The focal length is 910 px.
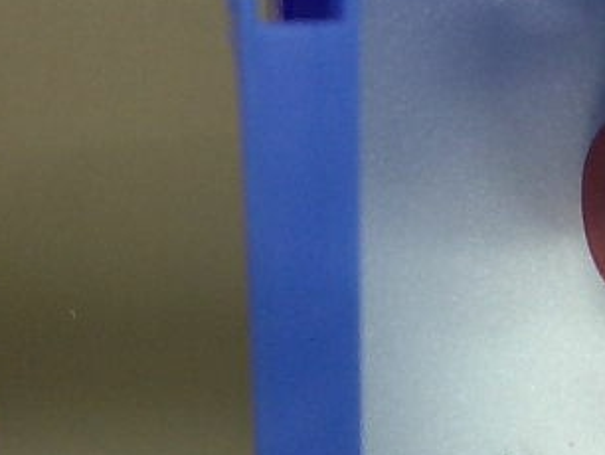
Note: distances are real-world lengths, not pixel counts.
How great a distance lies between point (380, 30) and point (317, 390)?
20.0 centimetres

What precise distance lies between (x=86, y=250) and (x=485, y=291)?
0.147m

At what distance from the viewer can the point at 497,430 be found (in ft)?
1.001

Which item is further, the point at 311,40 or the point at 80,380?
the point at 80,380

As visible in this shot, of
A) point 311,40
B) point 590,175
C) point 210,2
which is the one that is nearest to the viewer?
point 311,40

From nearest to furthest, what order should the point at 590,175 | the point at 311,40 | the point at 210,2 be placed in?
the point at 311,40 → the point at 590,175 → the point at 210,2

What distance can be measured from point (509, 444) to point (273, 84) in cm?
24.7

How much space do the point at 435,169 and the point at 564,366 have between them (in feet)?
0.258

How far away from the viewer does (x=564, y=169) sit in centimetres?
28.5

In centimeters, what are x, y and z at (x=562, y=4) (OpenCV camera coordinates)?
(7.6, -6.5, 27.5)

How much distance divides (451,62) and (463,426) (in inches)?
4.69

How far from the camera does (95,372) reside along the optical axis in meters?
0.348

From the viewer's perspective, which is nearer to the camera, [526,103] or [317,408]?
[317,408]

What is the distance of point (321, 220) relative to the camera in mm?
89

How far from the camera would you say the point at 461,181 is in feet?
0.940

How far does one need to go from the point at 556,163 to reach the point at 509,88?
1.08 inches

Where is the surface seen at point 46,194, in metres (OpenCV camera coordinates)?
(-0.094, -0.012, 0.335)

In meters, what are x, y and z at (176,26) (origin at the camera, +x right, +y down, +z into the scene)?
(-0.044, -0.070, 0.322)

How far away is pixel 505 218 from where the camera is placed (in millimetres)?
289

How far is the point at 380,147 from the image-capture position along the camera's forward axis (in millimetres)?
285

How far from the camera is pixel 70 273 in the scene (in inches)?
13.41

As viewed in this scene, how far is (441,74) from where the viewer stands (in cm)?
28.0

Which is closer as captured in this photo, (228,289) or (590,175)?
(590,175)
